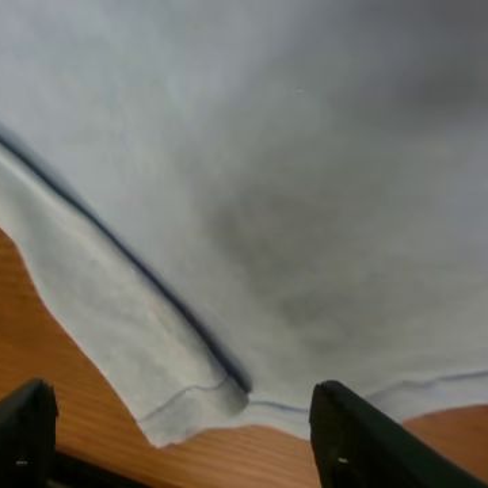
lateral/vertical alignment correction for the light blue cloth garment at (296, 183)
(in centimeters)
right by 4.0; up by 2.5
